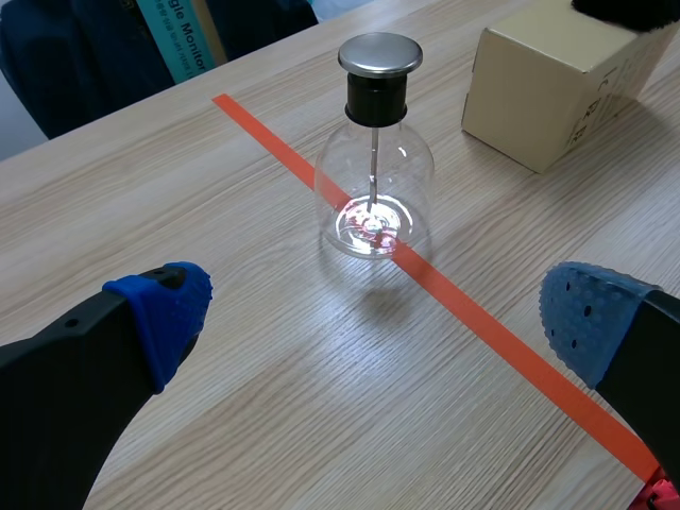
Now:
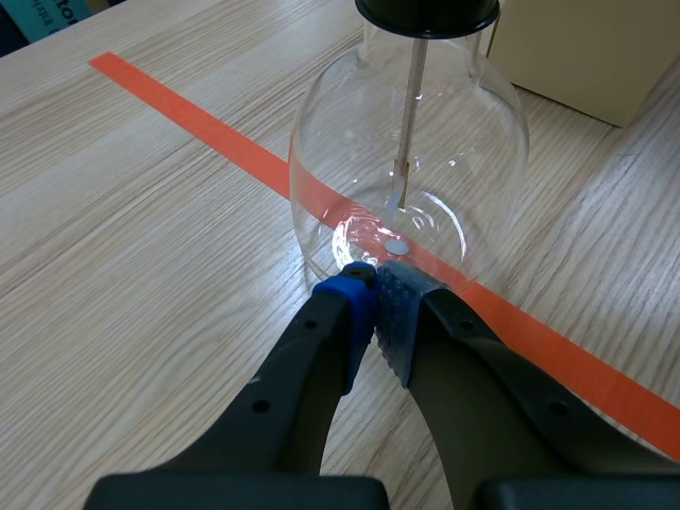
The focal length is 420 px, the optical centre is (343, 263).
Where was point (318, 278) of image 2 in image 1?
[327, 240]
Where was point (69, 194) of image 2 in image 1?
[196, 179]
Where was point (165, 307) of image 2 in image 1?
[242, 243]
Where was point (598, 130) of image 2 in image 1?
[523, 173]
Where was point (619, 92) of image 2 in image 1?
[535, 151]
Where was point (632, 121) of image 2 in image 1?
[548, 170]
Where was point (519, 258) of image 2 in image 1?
[444, 242]
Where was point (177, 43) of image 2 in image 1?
[268, 91]
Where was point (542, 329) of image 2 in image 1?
[444, 280]
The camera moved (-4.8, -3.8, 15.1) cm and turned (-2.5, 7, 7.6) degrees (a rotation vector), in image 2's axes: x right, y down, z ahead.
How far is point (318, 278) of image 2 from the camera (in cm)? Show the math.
Match in image 1: (327, 240)
Lens distortion: small
Without the rotation = (327, 240) rotated by (2.5, -7, -7.6) degrees = (271, 227)
Shift in y = 227 − 278 = -51 px
Pixels from centre = 227 − 263 = -36 px
Depth = (focal length × move down − pixels from centre × move ahead) / shift = (420 × (-3.8) − (-36) × 15.1) / (-51) = (-1596 − (-543.6)) / (-51) = -1052.4 / (-51) = 20.6 cm
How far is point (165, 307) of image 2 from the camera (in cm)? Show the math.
Match in image 1: (242, 243)
Lens distortion: small
Without the rotation = (242, 243) rotated by (2.5, -7, -7.6) degrees = (183, 241)
Shift in y = 241 − 307 = -66 px
Pixels from centre = 241 − 263 = -22 px
Depth = (focal length × move down − pixels from centre × move ahead) / shift = (420 × (-3.8) − (-22) × 15.1) / (-66) = (-1596 − (-332.2)) / (-66) = -1263.8 / (-66) = 19.1 cm
